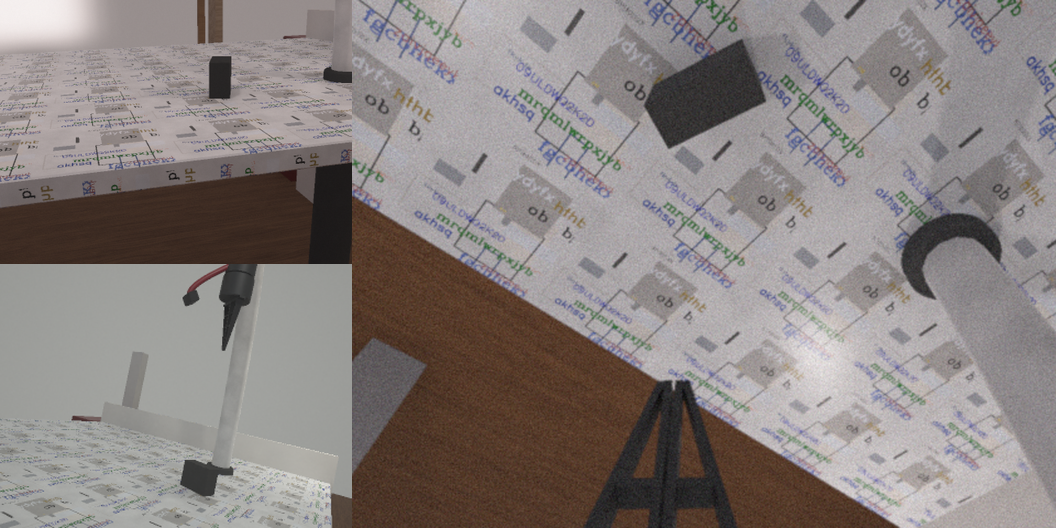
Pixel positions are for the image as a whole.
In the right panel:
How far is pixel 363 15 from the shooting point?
15.61 inches

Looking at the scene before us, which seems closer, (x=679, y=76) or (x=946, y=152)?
(x=679, y=76)

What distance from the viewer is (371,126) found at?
44.3cm

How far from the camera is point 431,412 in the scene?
1.651 meters

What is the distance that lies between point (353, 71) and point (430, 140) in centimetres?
7.1

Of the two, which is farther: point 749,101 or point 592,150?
point 592,150

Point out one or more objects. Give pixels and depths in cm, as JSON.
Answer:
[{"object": "box", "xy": [705, 94], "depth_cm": 35.8}]

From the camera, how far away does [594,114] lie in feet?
1.415

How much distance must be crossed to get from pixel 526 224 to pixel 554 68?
0.493ft

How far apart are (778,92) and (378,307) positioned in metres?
1.415

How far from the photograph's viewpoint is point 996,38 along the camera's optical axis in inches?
15.33

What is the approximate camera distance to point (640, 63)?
408mm

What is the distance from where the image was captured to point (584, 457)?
1.760 metres

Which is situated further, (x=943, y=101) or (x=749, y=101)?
(x=943, y=101)

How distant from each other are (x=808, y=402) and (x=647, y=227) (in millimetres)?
300

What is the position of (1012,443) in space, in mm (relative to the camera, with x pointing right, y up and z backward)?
(405, -235, -646)

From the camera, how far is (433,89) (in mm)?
425

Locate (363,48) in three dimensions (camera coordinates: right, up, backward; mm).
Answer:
(-267, 170, -409)
